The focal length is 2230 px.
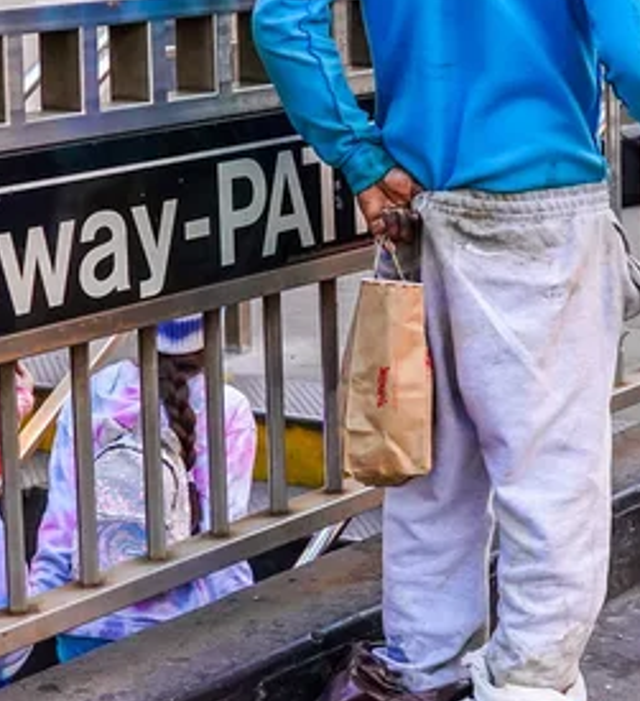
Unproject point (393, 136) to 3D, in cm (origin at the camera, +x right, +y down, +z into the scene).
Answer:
(12, -34, 353)

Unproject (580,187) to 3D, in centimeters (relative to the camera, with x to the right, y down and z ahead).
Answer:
(41, -26, 351)

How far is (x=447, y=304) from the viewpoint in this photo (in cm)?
353

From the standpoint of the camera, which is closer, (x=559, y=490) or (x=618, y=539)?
(x=559, y=490)

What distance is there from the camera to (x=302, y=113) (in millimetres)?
3448

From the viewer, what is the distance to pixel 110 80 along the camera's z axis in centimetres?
347

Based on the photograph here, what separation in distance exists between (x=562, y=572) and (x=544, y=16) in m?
0.87

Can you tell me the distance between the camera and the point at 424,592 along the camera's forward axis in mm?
3614

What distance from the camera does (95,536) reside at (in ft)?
11.4

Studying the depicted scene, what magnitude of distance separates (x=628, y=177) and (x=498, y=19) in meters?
5.93

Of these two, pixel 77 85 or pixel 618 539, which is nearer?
pixel 77 85

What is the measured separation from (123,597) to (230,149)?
2.43 ft

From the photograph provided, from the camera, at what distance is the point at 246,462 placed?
4219 mm

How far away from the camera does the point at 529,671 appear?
11.6 feet

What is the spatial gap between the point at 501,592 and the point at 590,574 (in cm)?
14

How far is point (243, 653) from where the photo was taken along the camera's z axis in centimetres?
364

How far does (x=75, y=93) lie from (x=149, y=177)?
21 centimetres

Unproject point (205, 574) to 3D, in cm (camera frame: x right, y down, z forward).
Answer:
(-19, 37, 369)

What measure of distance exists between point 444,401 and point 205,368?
1.37ft

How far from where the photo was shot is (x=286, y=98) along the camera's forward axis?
11.3 feet
